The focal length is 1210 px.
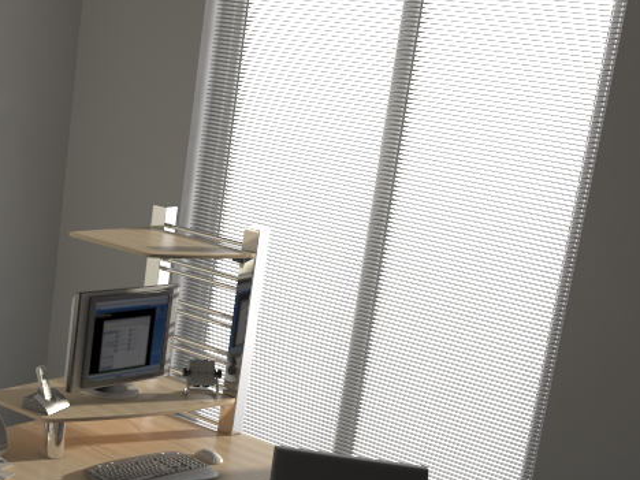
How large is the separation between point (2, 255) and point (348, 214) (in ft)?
6.06

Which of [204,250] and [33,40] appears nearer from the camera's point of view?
[204,250]

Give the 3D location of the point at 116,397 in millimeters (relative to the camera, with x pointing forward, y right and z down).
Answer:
(4492, -763, 590)

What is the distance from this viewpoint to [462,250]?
5351 millimetres

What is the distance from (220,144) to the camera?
6.00 metres

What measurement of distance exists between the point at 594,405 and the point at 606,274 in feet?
1.72

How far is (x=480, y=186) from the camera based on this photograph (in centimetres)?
529

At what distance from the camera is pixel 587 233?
486 cm

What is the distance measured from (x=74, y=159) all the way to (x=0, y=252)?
2.10 ft

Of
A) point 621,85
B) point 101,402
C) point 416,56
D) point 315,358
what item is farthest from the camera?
point 315,358

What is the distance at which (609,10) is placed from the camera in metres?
4.84

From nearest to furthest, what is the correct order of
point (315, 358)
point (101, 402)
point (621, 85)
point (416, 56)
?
point (101, 402), point (621, 85), point (416, 56), point (315, 358)

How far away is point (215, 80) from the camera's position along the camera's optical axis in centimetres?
597

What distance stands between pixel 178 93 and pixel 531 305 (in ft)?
6.54

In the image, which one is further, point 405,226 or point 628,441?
point 405,226

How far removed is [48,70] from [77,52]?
22 centimetres

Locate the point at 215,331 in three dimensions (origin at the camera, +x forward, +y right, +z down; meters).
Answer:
(5.96, -0.52, 0.45)

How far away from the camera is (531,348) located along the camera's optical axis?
16.6ft

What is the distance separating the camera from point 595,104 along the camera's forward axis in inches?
193

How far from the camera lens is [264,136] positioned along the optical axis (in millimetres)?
5883

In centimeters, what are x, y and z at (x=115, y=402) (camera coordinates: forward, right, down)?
(446, -76, 61)

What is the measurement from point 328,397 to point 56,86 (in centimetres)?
213
